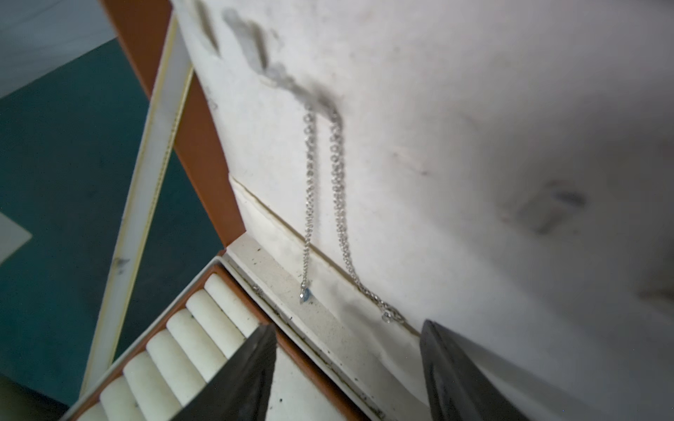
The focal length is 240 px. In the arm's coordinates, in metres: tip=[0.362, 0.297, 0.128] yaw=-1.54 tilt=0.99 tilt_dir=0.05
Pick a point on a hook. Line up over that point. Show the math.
Hook: at (320, 102)
Where the gripper would land: (345, 344)
Offset right in the picture ~ -0.004 m
Offset up in the picture ~ 0.048 m
Picture right, in the arm's axes = (cos(yaw), sin(yaw)) = (cos(-1.54), sin(-1.54)) = (0.031, -1.000)
Picture up, in the arm's axes = (-sin(yaw), cos(yaw)) = (1.000, 0.031)
Move = offset right * picture right + offset up * picture up = -0.004 * (0.031, -1.000) + 0.048 * (1.000, 0.031) = (0.048, 0.005) m
Goal = tip + move = (0.362, 0.297) + (0.048, 0.005) = (0.410, 0.302) m
Length of the move = sqrt(0.048**2 + 0.005**2) = 0.048 m
Already lined up (within 0.02 m)? 0.048 >= 0.02, so no
